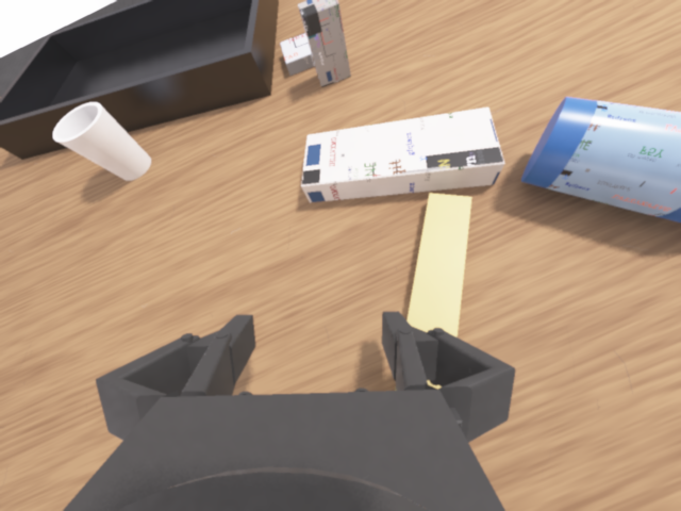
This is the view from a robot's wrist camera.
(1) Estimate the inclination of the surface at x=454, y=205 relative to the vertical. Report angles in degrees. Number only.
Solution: 90
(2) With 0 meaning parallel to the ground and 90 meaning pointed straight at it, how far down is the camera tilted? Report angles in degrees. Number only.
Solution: 63
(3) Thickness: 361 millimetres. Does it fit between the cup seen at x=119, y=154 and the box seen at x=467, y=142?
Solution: No.
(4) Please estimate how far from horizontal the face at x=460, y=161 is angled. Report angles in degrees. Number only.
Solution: 1
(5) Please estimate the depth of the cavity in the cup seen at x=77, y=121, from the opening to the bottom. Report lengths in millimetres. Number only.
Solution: 58
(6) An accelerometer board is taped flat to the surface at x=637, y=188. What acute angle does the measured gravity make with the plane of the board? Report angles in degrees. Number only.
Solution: 12
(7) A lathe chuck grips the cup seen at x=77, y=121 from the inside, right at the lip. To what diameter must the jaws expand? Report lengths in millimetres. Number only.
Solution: 45
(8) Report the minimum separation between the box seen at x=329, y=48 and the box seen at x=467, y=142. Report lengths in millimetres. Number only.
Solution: 97
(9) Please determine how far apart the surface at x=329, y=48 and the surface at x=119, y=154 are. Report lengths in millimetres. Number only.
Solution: 235
